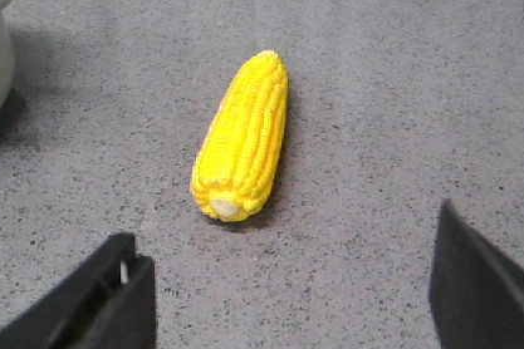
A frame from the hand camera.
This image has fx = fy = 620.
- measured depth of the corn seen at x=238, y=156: 383 mm
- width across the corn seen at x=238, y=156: 48 mm
